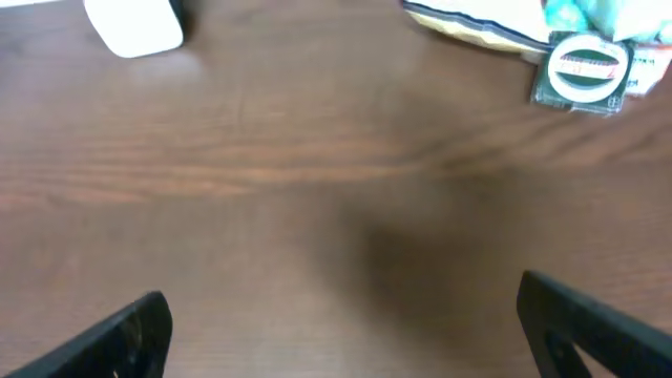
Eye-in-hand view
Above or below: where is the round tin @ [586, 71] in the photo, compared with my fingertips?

Above

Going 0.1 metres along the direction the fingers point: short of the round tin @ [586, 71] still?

Yes

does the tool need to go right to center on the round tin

Yes

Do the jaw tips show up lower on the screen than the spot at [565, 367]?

No

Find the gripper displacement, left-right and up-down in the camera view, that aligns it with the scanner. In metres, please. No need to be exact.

Left: 0.22 metres, up: 0.08 metres

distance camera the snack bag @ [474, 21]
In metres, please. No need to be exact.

Approximately 0.29 metres

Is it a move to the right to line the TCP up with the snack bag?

Yes

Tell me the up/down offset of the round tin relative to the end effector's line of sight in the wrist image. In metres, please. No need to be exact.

Up: 0.04 metres

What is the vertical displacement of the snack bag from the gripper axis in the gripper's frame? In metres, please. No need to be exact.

Up: 0.08 metres

